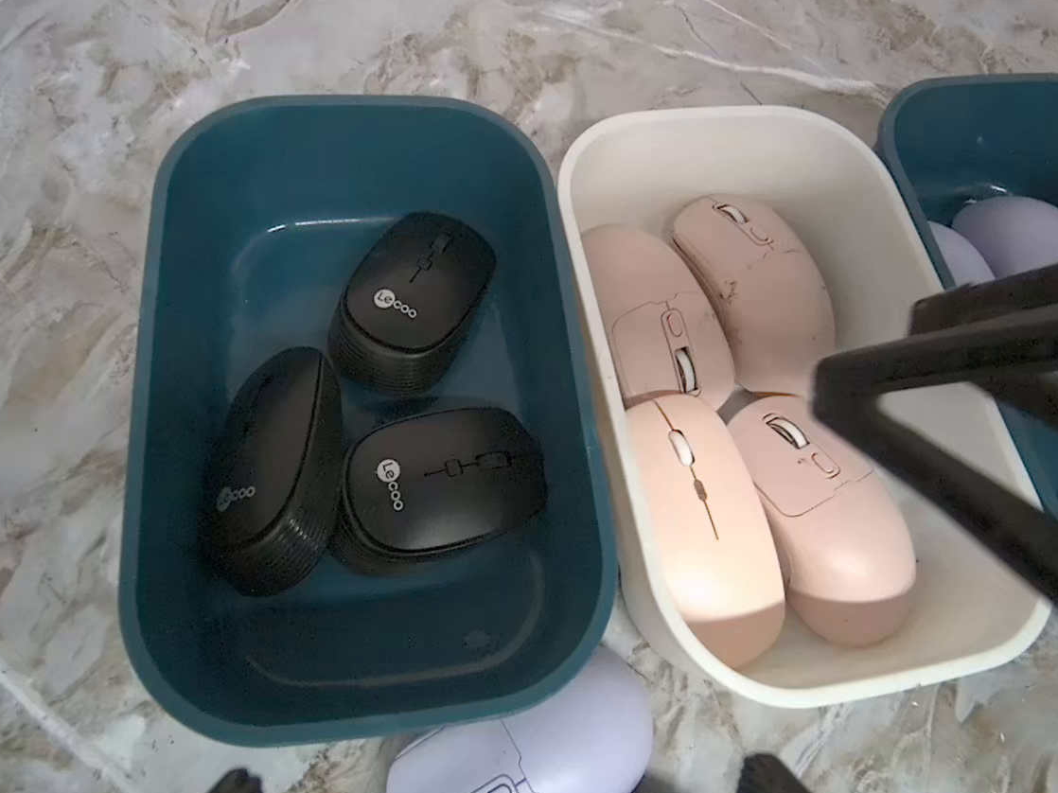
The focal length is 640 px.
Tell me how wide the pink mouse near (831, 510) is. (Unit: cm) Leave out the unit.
5.3
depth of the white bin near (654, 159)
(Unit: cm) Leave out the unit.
31.6
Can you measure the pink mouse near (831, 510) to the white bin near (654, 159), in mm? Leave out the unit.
176
